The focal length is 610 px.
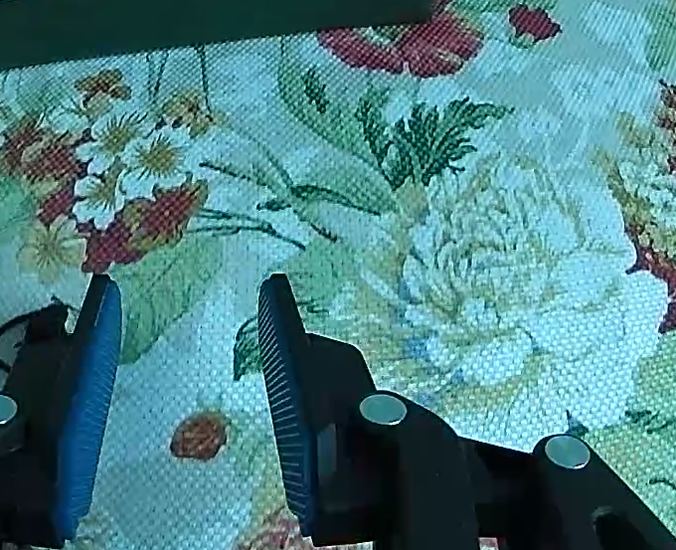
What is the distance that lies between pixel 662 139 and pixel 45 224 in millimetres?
211

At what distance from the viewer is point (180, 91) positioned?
19.9 cm

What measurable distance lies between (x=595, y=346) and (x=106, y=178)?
0.516 feet

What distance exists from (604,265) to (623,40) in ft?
0.333

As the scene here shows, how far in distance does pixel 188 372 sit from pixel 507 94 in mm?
137

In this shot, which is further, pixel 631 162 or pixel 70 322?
pixel 631 162

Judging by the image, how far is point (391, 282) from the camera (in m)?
0.171

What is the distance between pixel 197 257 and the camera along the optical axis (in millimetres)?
173

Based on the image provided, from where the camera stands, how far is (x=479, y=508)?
7.9 centimetres

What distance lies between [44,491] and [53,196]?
135mm

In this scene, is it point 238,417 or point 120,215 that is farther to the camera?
point 120,215

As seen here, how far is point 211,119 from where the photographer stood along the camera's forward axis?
19.4 centimetres

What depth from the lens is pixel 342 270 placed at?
17.2 cm

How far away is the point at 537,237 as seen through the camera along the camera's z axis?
17.8 cm

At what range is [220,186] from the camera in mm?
183

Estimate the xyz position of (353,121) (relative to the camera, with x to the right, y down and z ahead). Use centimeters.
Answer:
(0.6, -4.9, 19.5)

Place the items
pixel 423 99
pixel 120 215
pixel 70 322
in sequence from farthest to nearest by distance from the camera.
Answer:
pixel 423 99, pixel 120 215, pixel 70 322

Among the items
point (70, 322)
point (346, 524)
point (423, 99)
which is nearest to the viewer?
point (346, 524)

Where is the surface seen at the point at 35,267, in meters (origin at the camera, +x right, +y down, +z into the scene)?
(-0.089, 0.000, 0.168)

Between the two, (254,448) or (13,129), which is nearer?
(254,448)

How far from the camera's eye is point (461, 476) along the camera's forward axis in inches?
2.99

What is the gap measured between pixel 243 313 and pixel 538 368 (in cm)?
8.2

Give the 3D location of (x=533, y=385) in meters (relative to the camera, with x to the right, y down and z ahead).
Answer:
(0.053, 0.031, 0.159)
